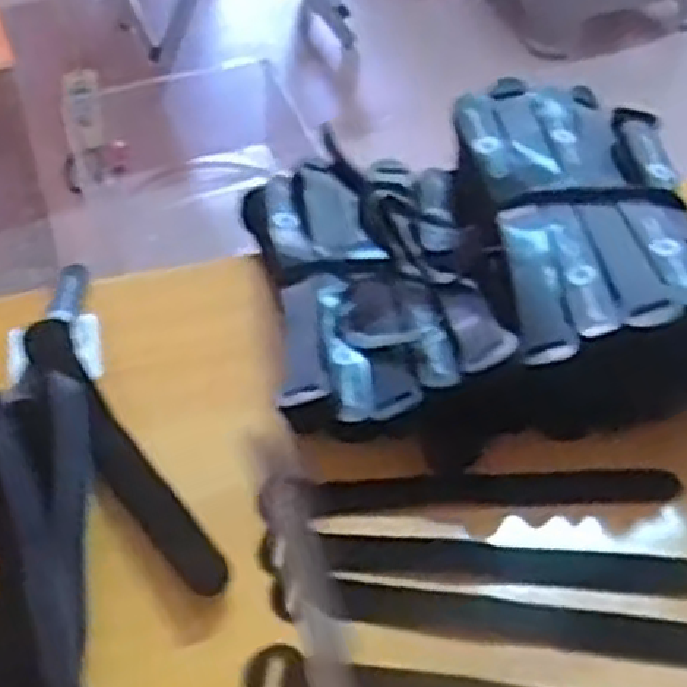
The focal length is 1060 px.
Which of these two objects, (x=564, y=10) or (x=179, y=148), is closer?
(x=179, y=148)

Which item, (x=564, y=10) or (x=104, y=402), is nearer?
(x=104, y=402)

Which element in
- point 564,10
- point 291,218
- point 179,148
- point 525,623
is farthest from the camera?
point 564,10

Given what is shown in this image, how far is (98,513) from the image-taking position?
48.8 cm

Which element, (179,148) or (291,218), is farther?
(179,148)

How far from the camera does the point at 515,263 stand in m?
0.51

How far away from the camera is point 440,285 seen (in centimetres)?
53.9

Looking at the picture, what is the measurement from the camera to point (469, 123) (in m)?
0.59

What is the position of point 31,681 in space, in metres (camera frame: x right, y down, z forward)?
(-0.120, 0.131, 0.407)

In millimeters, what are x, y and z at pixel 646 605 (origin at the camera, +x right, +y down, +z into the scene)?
(131, 113, 452)

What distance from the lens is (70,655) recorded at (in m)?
0.42

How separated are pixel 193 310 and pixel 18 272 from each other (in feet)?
3.02

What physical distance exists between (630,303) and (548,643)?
0.516 ft

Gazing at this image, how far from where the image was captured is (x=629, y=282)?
49.1 cm

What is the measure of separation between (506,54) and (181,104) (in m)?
0.61

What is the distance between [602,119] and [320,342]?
0.22 metres

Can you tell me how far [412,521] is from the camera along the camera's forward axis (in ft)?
1.65

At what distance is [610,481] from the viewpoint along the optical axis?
512 mm

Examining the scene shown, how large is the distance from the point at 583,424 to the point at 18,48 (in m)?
1.51

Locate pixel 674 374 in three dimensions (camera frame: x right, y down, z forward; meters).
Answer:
(0.161, 0.015, 0.511)

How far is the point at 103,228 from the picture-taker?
4.939 ft

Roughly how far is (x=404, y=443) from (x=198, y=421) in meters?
0.11

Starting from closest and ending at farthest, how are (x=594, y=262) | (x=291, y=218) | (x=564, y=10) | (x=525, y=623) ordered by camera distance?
(x=525, y=623) → (x=594, y=262) → (x=291, y=218) → (x=564, y=10)
